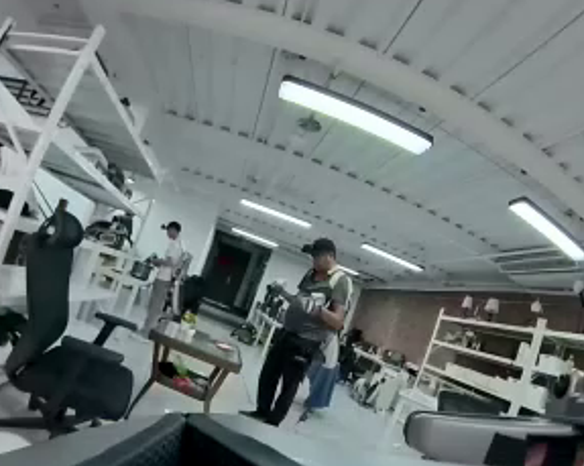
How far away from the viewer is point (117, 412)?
0.932 meters

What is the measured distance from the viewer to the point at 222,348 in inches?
76.63

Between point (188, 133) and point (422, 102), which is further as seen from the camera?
point (188, 133)

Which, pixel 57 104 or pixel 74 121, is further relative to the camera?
pixel 74 121

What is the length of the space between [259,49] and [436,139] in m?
1.729

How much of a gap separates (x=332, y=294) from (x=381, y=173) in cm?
190.9

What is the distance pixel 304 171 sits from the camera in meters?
4.231

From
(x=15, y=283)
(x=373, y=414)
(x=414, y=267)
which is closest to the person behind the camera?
(x=15, y=283)

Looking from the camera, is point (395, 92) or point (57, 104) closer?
point (57, 104)

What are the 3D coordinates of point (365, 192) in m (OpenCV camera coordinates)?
(0.987, -0.542, 4.303)

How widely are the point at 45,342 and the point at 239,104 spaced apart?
2923mm

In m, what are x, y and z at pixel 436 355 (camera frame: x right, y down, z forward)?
(2.540, 1.978, 5.119)

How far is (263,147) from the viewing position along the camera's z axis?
12.717ft

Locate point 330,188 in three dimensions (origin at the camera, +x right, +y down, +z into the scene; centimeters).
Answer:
(55.1, -62.7, 449.8)

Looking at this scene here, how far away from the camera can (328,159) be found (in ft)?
12.714

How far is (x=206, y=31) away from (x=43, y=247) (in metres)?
2.119

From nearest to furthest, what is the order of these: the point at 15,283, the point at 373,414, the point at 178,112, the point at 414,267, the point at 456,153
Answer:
the point at 15,283 → the point at 456,153 → the point at 178,112 → the point at 373,414 → the point at 414,267

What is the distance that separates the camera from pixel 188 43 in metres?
2.361

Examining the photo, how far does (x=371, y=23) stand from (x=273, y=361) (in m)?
2.683

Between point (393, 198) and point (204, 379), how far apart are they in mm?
3262

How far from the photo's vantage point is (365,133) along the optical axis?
10.274 feet

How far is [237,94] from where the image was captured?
9.851ft

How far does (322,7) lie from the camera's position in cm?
183.1
